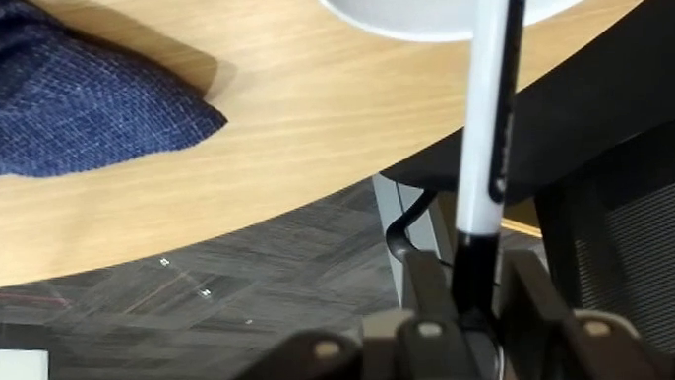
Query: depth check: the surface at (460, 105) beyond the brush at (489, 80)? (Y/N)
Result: Y
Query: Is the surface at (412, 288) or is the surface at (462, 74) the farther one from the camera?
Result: the surface at (462, 74)
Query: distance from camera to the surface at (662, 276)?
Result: approximately 112.7 centimetres
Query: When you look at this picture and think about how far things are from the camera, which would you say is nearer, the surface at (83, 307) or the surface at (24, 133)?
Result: the surface at (24, 133)
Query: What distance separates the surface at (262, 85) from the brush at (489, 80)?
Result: approximately 23.6 centimetres
